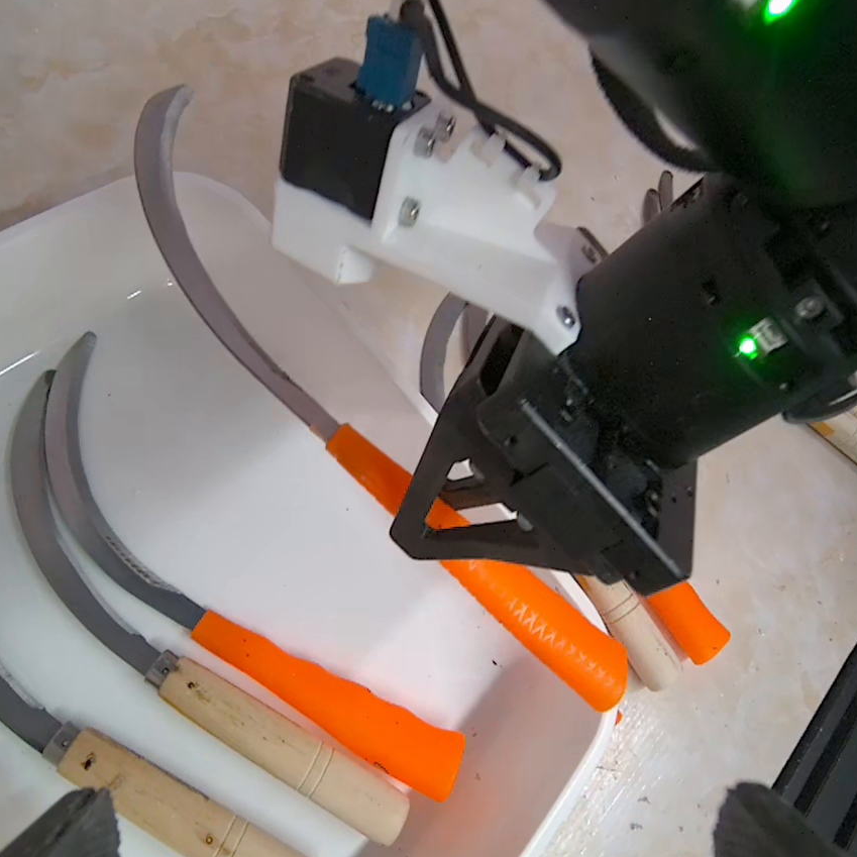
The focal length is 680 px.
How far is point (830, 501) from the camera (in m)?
0.502
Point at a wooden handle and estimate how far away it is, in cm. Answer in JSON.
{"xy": [155, 800], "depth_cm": 29.4}
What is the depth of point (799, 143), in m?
0.110
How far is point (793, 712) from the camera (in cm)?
42.8
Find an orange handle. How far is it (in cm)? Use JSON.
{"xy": [412, 750], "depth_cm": 33.2}
